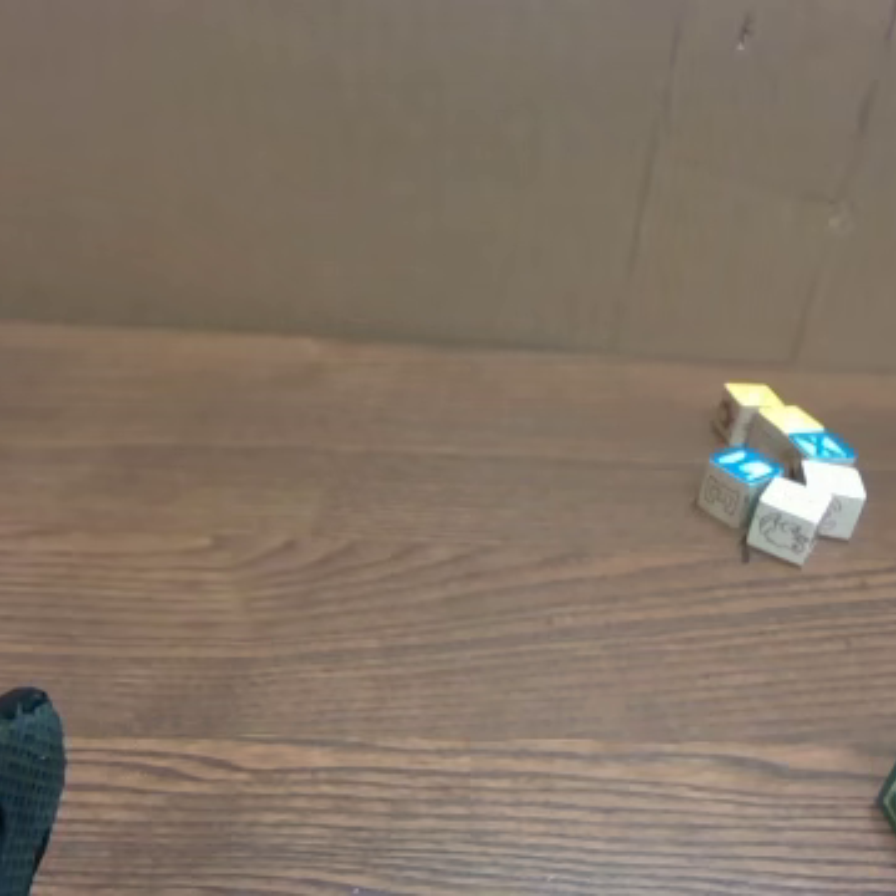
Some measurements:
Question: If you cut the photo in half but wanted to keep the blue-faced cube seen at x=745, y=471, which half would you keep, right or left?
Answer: right

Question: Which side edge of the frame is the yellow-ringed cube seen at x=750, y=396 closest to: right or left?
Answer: right

